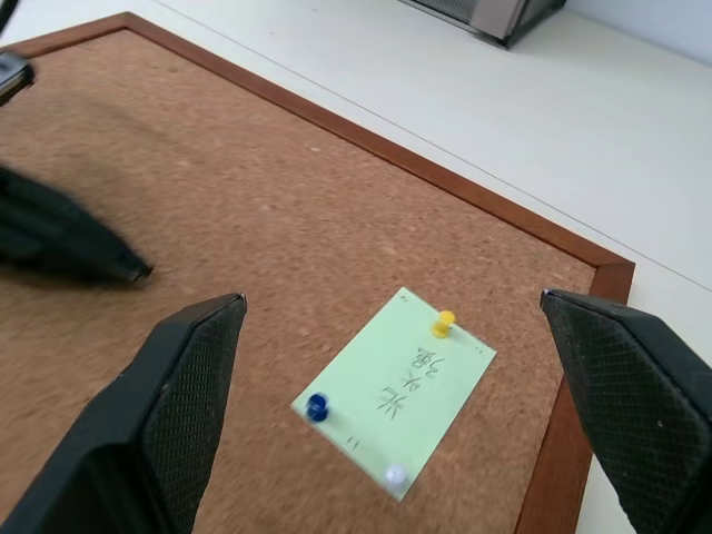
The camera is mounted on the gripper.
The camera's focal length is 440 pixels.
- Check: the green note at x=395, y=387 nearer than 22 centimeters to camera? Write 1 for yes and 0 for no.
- 1
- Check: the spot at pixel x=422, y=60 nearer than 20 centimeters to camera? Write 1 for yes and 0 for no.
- 0
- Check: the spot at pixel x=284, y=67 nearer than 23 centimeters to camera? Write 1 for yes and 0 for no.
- 0
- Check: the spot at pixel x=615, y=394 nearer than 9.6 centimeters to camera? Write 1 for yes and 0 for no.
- 1
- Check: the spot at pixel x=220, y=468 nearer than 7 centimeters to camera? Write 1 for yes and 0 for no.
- 0
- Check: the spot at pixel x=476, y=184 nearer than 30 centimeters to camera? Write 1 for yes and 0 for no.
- 1
